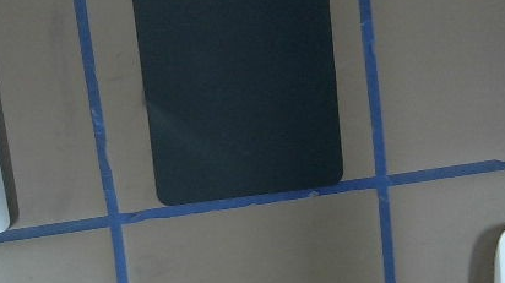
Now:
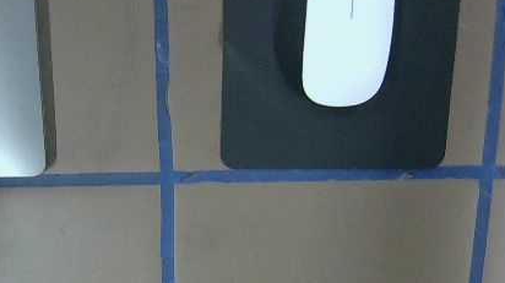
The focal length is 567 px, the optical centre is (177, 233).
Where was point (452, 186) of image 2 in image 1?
[355, 197]
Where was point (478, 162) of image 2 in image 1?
[372, 174]
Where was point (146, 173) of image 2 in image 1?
[96, 218]
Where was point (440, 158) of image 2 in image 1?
[340, 175]
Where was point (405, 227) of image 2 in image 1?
[322, 236]
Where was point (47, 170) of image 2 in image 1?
[12, 226]
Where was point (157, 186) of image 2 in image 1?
[107, 228]
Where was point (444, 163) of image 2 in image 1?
[344, 178]
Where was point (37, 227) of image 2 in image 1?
[8, 276]
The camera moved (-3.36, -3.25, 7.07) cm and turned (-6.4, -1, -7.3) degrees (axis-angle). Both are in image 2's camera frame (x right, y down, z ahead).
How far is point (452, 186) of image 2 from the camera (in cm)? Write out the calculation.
Same point in image 1: (355, 197)
Lens distortion: small
Corrected for the turn = (355, 197) rotated by (6.4, 1, 7.3) degrees = (375, 157)
Parallax in x = 375 - 452 = -77 px
Pixels from centre = 375 - 177 = 198 px
Depth = (focal length × move right - pixels from centre × move ahead) / parallax = (567 × (-3.36) - 198 × 7.07) / (-77) = (-1905.12 - 1399.86) / (-77) = -3304.98 / (-77) = 42.9 cm
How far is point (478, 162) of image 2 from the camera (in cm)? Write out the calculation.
Same point in image 1: (372, 174)
Lens distortion: small
Corrected for the turn = (372, 174) rotated by (6.4, 1, 7.3) degrees = (396, 135)
Parallax in x = 396 - 478 = -82 px
Pixels from centre = 396 - 177 = 219 px
Depth = (focal length × move right - pixels from centre × move ahead) / parallax = (567 × (-3.36) - 219 × 7.07) / (-82) = (-1905.12 - 1548.33) / (-82) = -3453.45 / (-82) = 42.1 cm
